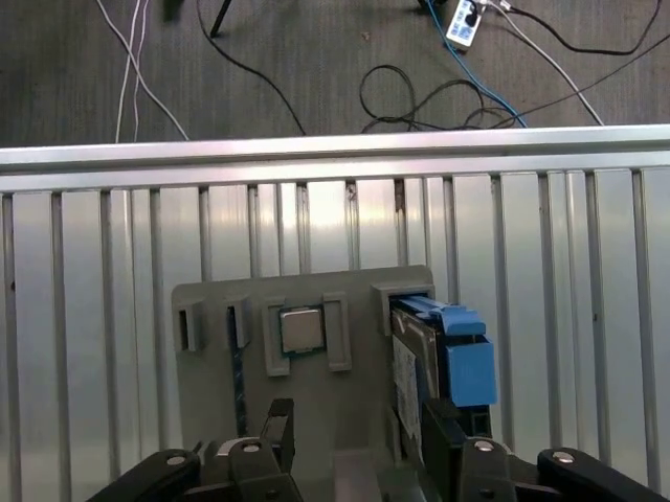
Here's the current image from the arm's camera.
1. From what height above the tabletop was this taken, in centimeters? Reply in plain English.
It's 33.8 cm up.
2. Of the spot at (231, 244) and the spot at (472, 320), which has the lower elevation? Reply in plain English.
The spot at (231, 244) is lower.
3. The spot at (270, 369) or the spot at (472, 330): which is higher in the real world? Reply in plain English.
It's the spot at (472, 330).
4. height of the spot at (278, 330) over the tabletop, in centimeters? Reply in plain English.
Its height is 1.8 cm.
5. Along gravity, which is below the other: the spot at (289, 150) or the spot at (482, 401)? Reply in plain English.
The spot at (289, 150) is lower.
